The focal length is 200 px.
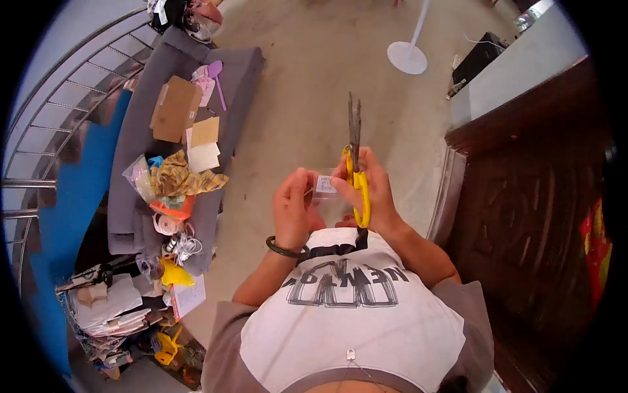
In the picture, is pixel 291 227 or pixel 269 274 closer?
pixel 291 227

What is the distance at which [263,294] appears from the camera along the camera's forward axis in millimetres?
312

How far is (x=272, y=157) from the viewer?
4.779 feet

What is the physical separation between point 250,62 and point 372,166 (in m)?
1.424

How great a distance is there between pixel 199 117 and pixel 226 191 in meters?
0.604

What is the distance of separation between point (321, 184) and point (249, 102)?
140.0 centimetres

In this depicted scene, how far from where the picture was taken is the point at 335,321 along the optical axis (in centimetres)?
19.3

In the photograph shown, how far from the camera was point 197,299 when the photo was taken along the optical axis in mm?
1526

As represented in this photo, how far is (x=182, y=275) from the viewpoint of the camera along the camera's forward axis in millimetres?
1256

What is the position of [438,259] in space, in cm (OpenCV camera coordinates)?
(22.9, 12.0, 29.5)

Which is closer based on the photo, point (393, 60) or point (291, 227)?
point (291, 227)

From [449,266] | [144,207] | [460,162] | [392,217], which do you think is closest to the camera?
[392,217]

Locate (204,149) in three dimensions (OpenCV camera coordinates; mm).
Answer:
(-736, -292, 1225)

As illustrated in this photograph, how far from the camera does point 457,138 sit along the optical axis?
4.097 feet

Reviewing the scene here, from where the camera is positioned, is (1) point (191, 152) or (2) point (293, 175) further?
(1) point (191, 152)

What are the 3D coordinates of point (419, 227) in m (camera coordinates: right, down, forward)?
(0.848, 0.277, 1.395)

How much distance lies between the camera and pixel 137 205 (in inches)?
41.20

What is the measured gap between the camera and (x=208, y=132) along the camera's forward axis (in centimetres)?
120.3

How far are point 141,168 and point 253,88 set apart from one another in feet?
3.436

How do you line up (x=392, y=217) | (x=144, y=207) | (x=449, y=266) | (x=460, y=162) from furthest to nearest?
(x=460, y=162) → (x=144, y=207) → (x=449, y=266) → (x=392, y=217)

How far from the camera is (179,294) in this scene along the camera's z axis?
126.1cm

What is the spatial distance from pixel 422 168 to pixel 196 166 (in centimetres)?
166.1

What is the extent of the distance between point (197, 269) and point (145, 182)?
0.767 m
